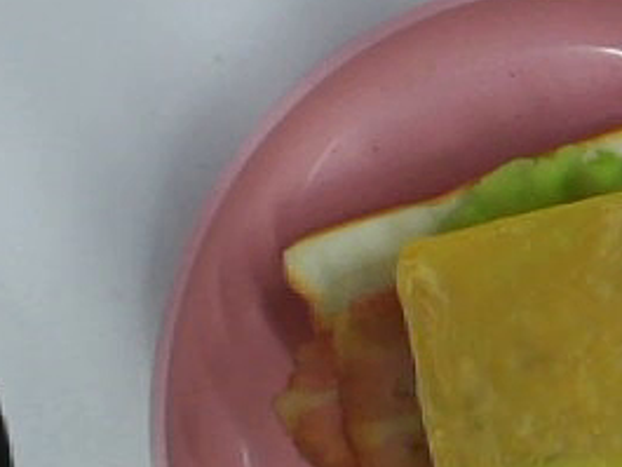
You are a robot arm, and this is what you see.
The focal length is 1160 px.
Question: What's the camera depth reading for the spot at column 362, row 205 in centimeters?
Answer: About 29.5 centimetres.

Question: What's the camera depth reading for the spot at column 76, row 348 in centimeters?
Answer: About 30.1 centimetres.

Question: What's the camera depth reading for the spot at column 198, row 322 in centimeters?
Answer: About 28.4 centimetres.

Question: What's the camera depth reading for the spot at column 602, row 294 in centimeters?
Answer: About 26.3 centimetres.

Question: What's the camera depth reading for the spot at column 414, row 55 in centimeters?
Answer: About 28.1 centimetres.

